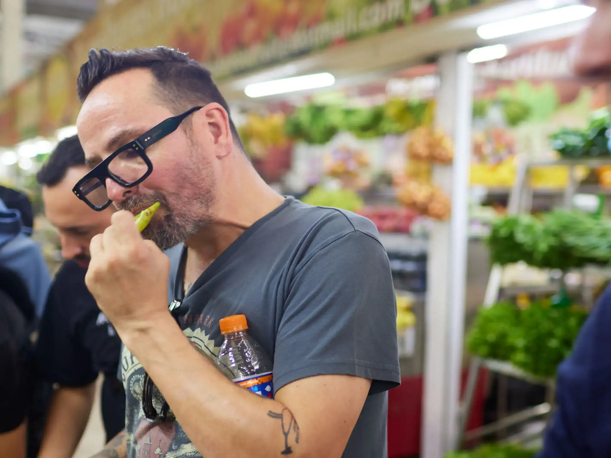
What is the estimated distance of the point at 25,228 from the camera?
1.79 m

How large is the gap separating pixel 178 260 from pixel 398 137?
15.7 ft

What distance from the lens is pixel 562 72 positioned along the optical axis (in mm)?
4998

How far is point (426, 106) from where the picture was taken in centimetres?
312

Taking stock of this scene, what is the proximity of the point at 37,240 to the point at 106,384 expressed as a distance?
23.6 inches

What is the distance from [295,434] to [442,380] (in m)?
2.36

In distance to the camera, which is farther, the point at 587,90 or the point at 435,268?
the point at 587,90

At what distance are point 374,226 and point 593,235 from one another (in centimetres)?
174

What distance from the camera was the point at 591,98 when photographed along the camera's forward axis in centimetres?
501

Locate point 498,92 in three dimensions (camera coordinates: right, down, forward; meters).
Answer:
(1.85, -1.31, 5.09)

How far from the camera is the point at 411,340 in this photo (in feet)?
10.8

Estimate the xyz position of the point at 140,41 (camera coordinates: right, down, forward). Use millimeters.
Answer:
(-1417, -1618, 4747)

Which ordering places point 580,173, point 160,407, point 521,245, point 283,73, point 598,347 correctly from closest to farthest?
1. point 598,347
2. point 160,407
3. point 521,245
4. point 283,73
5. point 580,173

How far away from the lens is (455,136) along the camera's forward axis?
9.10ft

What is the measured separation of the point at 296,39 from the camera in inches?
129

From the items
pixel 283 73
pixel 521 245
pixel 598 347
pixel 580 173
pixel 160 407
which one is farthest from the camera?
pixel 580 173

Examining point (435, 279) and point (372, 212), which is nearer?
point (435, 279)

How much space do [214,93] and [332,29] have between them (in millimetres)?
2136

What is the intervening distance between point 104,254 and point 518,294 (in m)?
3.44

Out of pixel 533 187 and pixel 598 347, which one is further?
pixel 533 187

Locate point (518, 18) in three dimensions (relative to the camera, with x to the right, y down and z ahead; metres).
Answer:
(0.86, -0.85, 2.13)

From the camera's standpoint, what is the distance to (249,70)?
12.0ft

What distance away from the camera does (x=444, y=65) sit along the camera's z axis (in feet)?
8.95
